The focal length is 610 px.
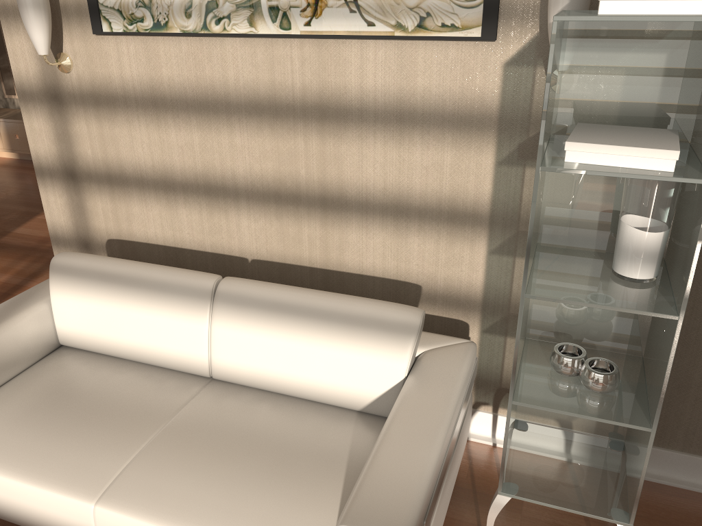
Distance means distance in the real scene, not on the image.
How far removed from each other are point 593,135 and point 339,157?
3.28ft

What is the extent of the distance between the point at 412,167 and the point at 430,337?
1.94 feet

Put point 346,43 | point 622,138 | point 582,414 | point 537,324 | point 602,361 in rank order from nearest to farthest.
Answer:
1. point 622,138
2. point 582,414
3. point 602,361
4. point 537,324
5. point 346,43

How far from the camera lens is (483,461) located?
2324mm

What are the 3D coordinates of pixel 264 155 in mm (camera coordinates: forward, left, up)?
(2311, 327, 408)

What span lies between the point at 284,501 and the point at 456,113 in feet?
4.28

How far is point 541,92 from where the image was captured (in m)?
1.88

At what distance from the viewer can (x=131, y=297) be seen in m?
2.20

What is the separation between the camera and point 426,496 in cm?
143

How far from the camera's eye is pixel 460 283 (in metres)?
2.23

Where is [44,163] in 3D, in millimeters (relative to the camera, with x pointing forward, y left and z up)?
(2715, 1367, 445)

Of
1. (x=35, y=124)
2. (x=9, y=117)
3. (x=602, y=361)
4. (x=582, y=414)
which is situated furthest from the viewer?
(x=9, y=117)

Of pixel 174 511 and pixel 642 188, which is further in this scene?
pixel 174 511

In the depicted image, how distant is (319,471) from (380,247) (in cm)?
88

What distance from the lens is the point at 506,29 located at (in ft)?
6.07

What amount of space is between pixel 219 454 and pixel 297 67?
4.30 feet

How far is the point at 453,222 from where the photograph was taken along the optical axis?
2.15 metres

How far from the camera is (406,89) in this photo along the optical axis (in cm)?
203

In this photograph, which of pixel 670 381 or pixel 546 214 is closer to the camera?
pixel 546 214

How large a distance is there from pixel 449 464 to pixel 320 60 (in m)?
1.38

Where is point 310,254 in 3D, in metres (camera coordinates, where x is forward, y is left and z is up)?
(2.41, 0.16, 0.03)

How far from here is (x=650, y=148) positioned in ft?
4.28

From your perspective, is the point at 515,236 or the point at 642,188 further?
the point at 515,236
